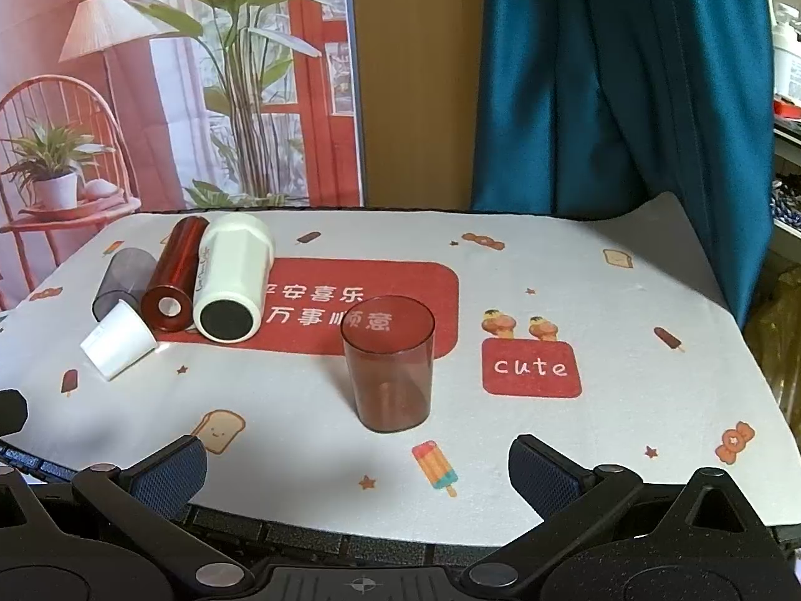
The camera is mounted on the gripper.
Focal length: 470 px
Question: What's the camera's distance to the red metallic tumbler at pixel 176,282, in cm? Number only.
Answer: 47.7

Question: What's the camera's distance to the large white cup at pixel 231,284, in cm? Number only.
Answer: 43.6

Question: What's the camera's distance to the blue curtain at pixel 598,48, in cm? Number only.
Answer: 41.6

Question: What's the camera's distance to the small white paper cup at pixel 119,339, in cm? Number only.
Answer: 42.2

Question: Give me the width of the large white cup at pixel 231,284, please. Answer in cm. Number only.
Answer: 7.5

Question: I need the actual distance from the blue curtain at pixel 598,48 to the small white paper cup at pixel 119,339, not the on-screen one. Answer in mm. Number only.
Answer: 617

